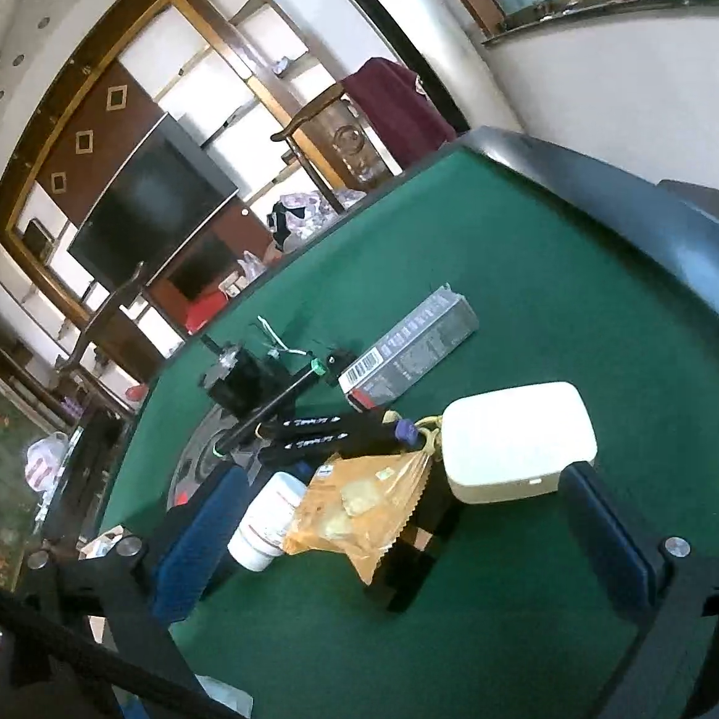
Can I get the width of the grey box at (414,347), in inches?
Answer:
1.4 in
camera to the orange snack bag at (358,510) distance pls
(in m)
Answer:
0.152 m
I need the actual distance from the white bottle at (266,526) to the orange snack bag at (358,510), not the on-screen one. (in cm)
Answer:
7.6 cm
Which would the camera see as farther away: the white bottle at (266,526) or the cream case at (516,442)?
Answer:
the white bottle
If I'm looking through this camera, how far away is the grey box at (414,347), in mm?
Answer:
228 mm
